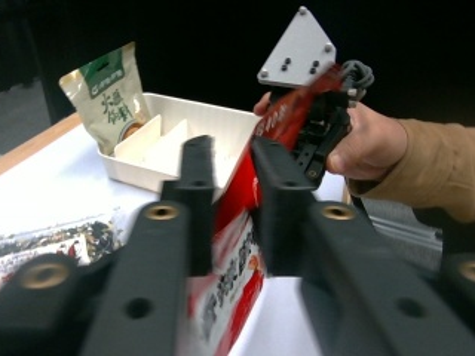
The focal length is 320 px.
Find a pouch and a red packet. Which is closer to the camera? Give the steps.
Pouch: pixel (110, 97), depth ≈ 47.0 cm
Red packet: pixel (239, 260), depth ≈ 12.3 cm
Depths: 12.3 < 47.0
Answer: red packet
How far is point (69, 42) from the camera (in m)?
1.332
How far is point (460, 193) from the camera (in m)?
0.314
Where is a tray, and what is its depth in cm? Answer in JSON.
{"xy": [192, 122], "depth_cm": 53.5}
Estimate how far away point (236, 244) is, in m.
0.117
